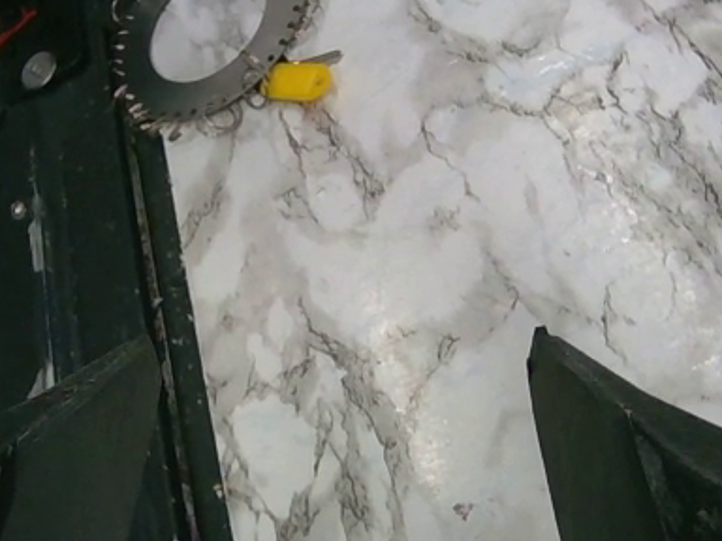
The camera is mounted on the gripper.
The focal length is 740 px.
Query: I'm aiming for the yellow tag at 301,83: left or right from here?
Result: Left.
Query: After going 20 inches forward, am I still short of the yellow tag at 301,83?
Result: No.
